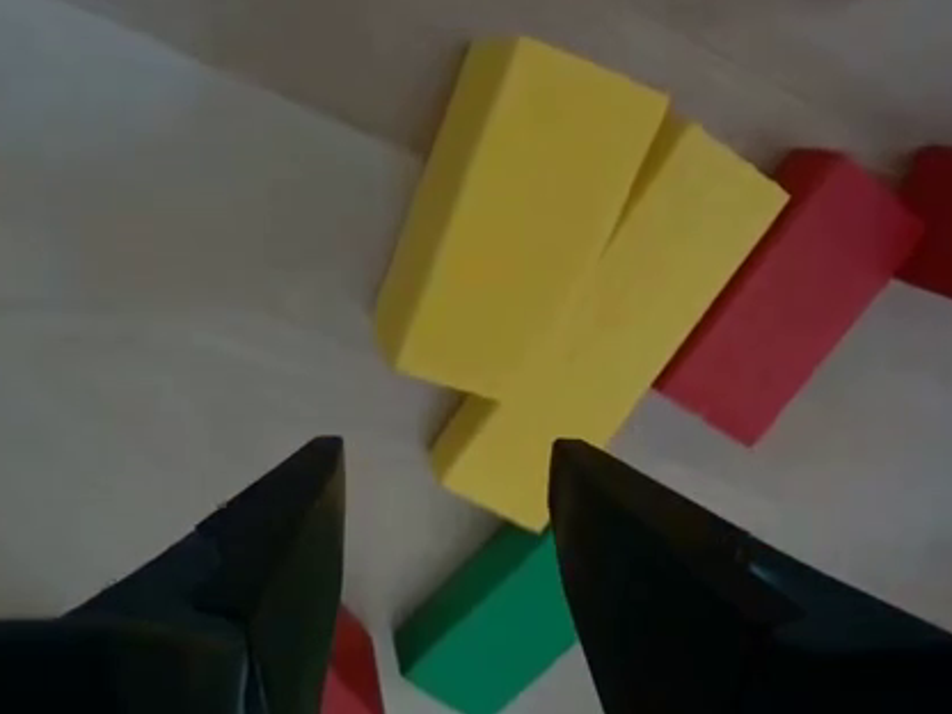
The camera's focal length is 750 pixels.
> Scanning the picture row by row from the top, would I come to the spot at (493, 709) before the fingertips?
no
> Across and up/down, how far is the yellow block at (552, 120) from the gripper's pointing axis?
right 2 cm and up 5 cm
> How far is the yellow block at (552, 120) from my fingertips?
approximately 6 cm
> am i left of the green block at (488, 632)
yes
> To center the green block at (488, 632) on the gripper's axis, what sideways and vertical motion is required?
right 2 cm and down 7 cm
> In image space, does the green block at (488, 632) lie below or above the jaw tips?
below
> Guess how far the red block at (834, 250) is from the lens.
approximately 15 cm
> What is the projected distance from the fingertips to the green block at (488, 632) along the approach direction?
approximately 4 cm
